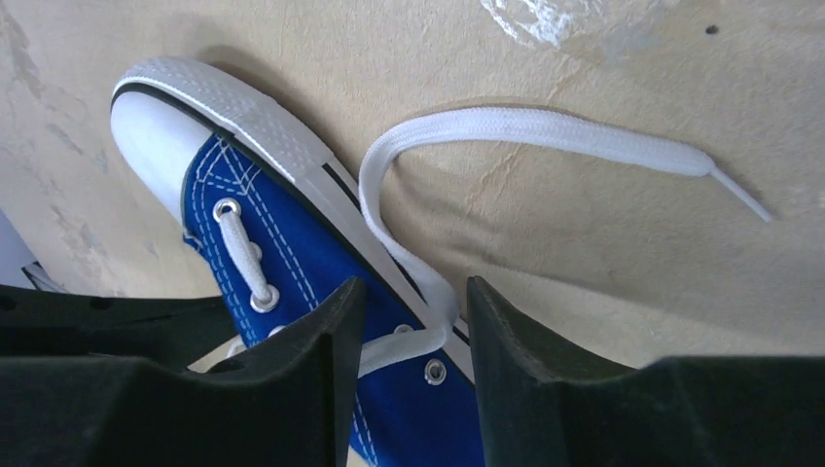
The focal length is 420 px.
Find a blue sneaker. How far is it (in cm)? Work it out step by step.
Position in the image: (244, 175)
Opposite edges: (236, 326), (363, 219)
Size in the image = √((363 − 236)² + (326 − 219)²) = 166 px
Actual size ≈ 6.3 cm
Distance = focal length × actual size ÷ size in the image = 420 × 6.3 ÷ 166 = 15.9 cm
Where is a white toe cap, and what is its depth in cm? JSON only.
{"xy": [161, 136], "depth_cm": 15.6}
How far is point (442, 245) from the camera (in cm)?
16.7
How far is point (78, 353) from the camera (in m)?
0.187
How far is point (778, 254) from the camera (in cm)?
10.8
